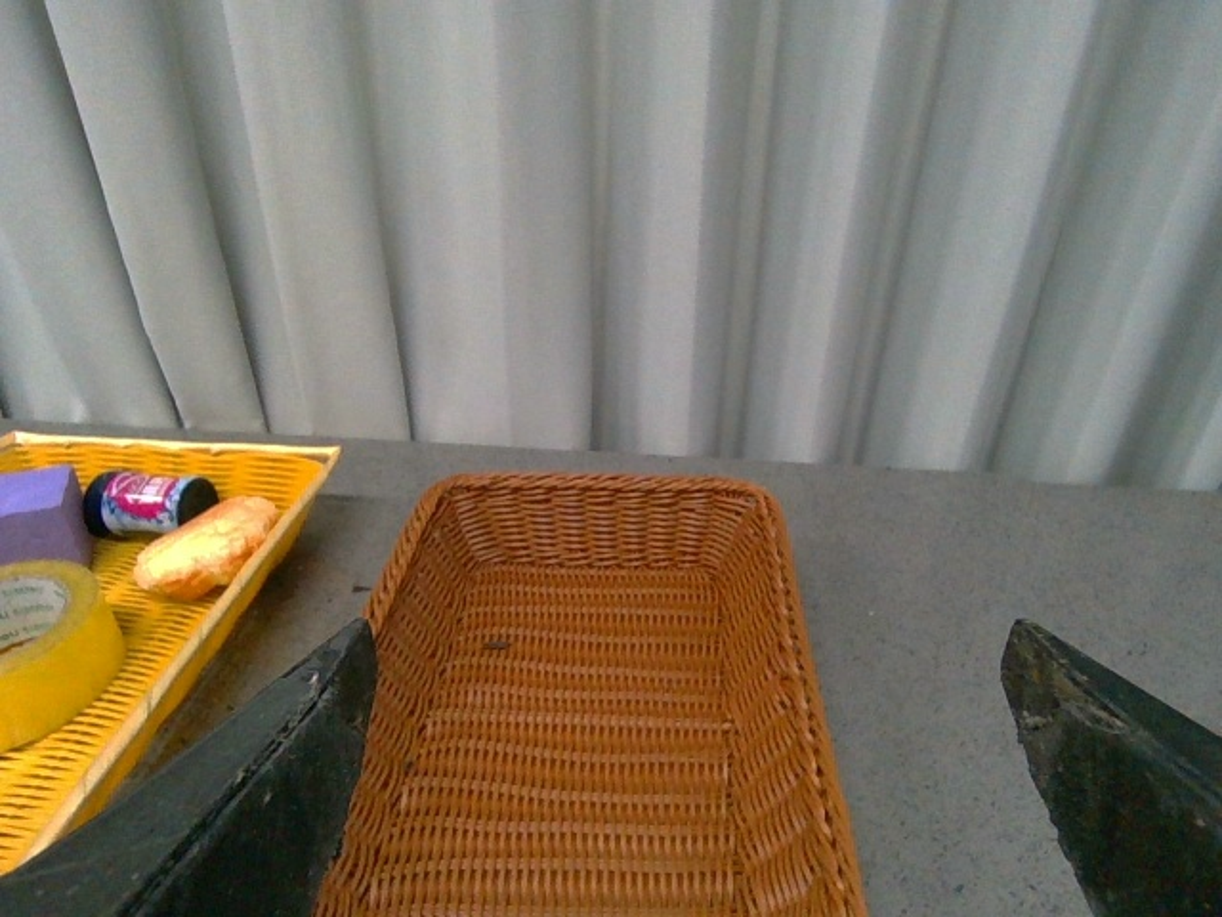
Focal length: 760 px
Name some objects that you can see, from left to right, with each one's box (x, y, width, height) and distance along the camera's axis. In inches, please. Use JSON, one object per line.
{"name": "white curtain", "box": [0, 0, 1222, 487], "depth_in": 24.4}
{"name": "yellow tape roll", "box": [0, 562, 124, 191], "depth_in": 16.4}
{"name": "yellow plastic basket", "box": [0, 432, 340, 443], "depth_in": 15.4}
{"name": "purple box", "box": [0, 464, 94, 101], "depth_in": 19.8}
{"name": "black purple can", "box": [84, 470, 136, 67], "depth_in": 21.5}
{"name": "orange bread roll", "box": [134, 497, 145, 103], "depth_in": 19.2}
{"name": "brown woven basket", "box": [315, 476, 550, 441], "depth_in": 17.1}

